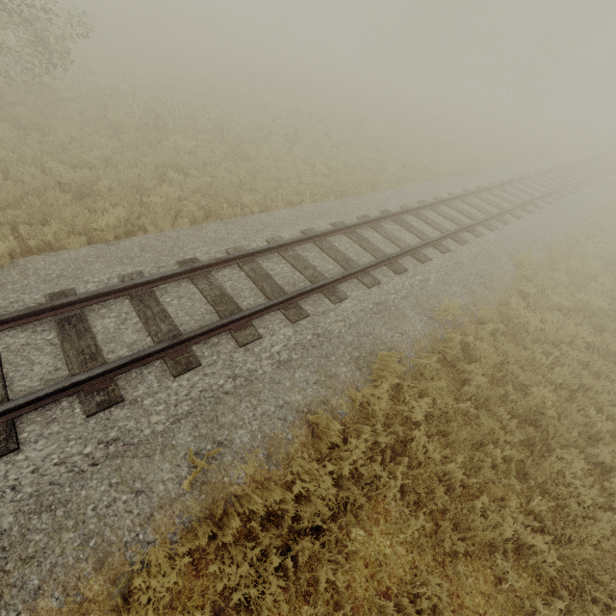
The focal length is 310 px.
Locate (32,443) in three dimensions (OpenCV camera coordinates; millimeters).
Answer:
(-3177, 1558, 3549)

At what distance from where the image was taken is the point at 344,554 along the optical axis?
377 centimetres

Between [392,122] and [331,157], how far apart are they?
10073 mm

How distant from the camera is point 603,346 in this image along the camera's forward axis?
24.2 feet

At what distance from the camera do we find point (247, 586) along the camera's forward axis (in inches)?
134

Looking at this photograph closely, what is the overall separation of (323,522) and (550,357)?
6288 mm

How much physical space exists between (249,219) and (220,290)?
320 centimetres

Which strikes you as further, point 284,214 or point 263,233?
point 284,214

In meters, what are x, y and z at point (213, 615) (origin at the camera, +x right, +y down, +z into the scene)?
(-1.03, 3.34, 3.35)

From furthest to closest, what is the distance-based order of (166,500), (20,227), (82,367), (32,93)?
1. (32,93)
2. (20,227)
3. (82,367)
4. (166,500)

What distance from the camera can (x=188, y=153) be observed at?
1146 cm

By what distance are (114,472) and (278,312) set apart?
334 cm

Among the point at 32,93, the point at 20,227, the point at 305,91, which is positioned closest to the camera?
the point at 20,227

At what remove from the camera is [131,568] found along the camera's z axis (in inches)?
120

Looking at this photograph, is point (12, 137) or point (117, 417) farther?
point (12, 137)

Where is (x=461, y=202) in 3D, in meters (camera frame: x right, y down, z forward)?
(5.95, -4.08, 11.93)

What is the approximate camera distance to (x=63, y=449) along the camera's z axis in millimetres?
3582

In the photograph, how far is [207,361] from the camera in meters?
4.76

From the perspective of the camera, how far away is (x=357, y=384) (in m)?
5.28

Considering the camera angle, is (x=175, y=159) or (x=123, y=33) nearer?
(x=175, y=159)

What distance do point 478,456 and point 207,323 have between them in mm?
5033

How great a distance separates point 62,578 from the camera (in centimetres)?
298
